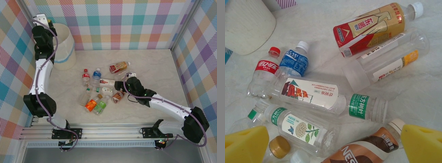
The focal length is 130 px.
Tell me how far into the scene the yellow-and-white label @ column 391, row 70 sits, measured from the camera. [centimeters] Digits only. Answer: 23.6
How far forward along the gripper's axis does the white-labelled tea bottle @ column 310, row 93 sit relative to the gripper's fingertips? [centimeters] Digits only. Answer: 13.7
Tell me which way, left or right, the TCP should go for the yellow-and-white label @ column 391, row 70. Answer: right
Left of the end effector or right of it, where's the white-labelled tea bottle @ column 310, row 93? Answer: left
